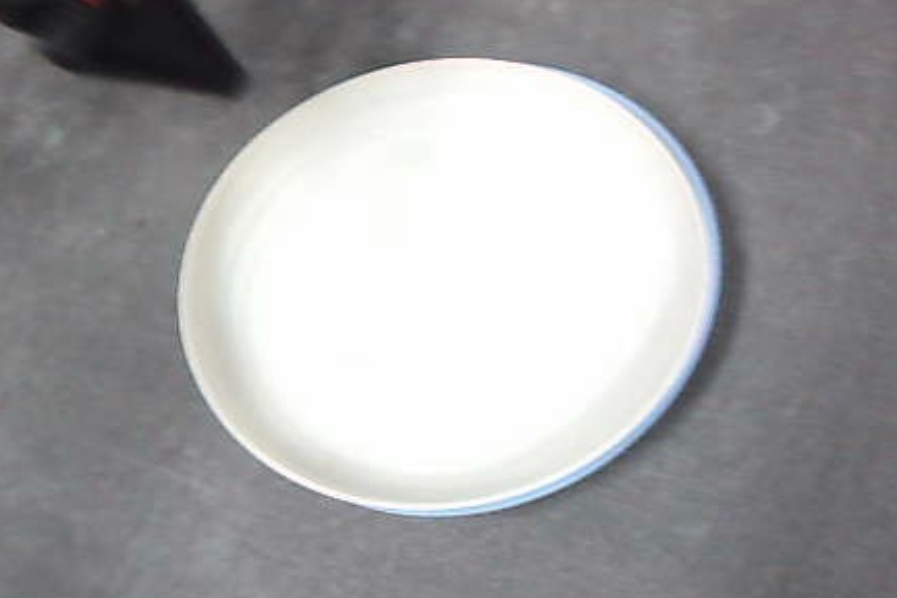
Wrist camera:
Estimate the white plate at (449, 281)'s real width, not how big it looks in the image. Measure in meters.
0.217 m.

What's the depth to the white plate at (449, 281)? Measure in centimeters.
39.3 cm.

